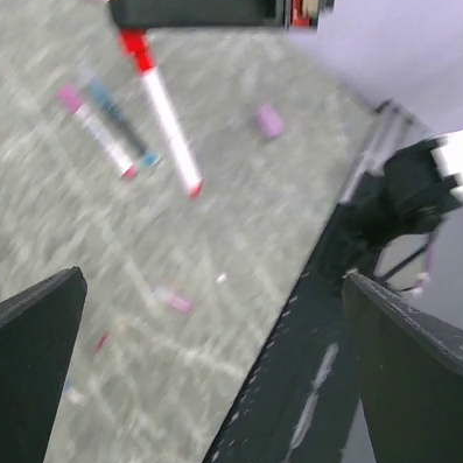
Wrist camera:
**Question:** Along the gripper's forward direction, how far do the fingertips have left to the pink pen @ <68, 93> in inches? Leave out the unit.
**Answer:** 13.3

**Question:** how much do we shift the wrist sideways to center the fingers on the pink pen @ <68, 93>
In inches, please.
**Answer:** 6.9 left

